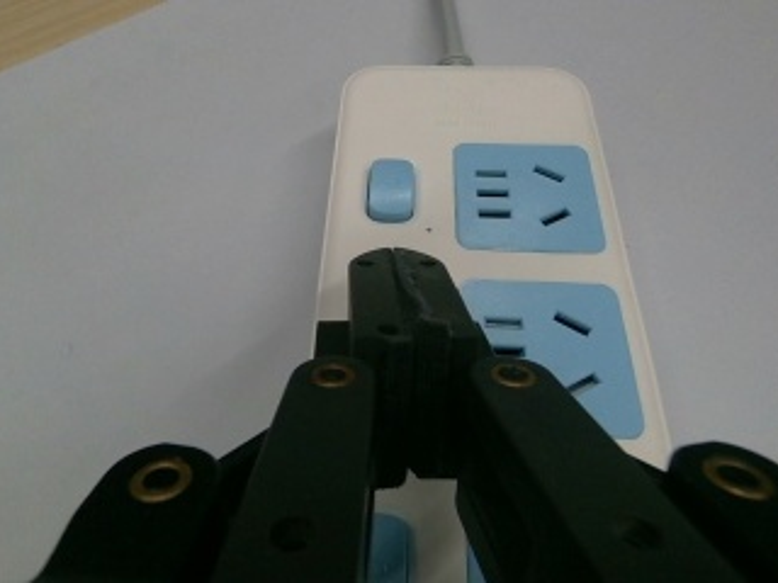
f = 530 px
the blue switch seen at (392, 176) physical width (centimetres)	1
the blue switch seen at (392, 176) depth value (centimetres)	13
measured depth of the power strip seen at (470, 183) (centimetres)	13
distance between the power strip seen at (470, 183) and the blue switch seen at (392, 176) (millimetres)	20
